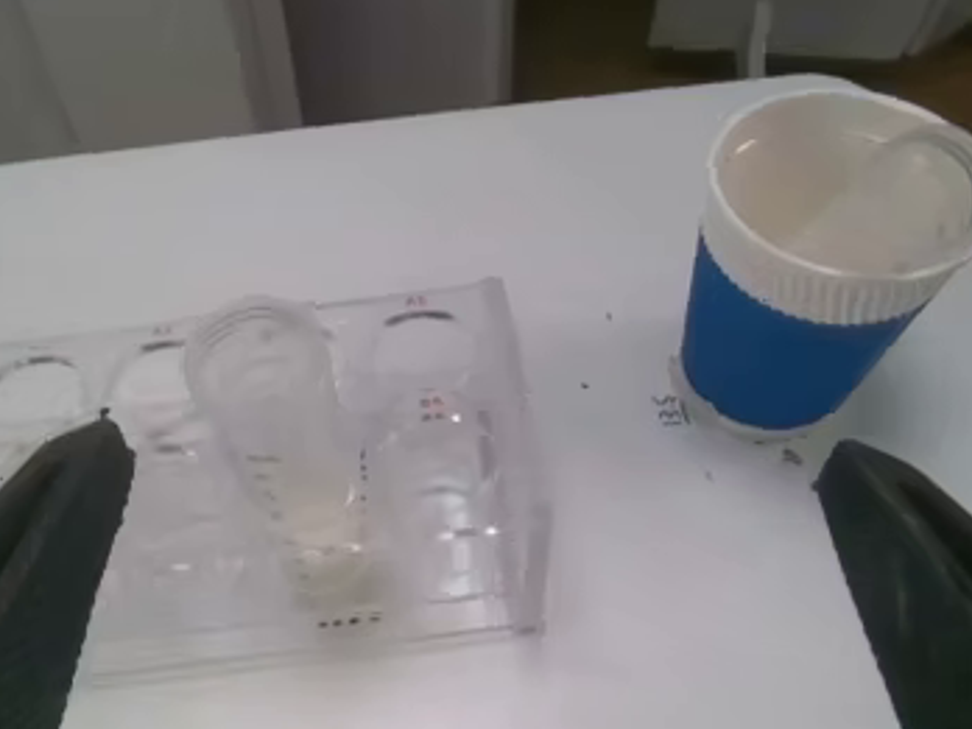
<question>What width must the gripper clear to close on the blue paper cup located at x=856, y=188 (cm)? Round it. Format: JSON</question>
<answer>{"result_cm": 7}</answer>
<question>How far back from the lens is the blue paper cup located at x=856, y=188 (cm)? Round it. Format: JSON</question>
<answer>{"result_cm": 26}</answer>
